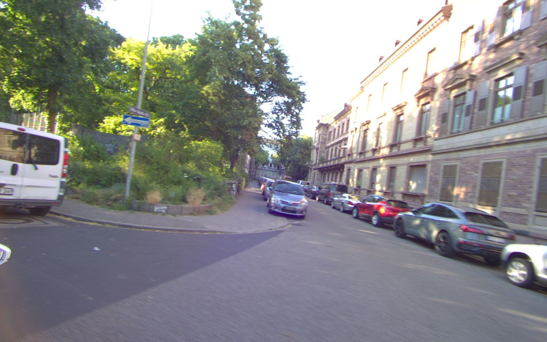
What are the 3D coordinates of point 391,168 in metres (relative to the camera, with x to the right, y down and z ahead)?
(9.64, -0.79, 23.21)

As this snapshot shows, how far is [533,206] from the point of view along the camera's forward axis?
11.1 m

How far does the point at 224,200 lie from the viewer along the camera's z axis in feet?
39.8

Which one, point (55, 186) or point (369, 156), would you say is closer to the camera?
point (55, 186)

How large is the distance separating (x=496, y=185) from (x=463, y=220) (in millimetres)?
6318

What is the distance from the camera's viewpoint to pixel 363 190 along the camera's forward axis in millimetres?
27993

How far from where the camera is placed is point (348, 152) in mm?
34464

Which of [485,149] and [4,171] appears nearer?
[4,171]

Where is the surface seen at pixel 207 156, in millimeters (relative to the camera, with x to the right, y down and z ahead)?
(-3757, -1205, 15775)

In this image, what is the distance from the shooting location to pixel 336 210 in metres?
20.6

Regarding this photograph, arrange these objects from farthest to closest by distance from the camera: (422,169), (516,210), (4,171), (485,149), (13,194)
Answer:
(422,169), (485,149), (516,210), (13,194), (4,171)

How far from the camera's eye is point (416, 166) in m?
19.8

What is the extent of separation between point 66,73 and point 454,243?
1819 centimetres

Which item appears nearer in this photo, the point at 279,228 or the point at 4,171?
the point at 4,171

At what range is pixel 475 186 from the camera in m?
14.1

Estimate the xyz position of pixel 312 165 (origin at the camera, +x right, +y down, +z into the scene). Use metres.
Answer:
(7.59, -2.48, 56.05)

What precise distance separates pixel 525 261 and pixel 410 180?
47.7ft

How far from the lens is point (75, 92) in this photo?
12.7 m

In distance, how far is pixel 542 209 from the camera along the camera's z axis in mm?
10764

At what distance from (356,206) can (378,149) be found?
1034 centimetres

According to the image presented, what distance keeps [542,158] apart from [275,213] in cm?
1101

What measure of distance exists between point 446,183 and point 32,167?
18238 mm

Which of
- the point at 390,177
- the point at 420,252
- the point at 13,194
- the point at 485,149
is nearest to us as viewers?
the point at 13,194
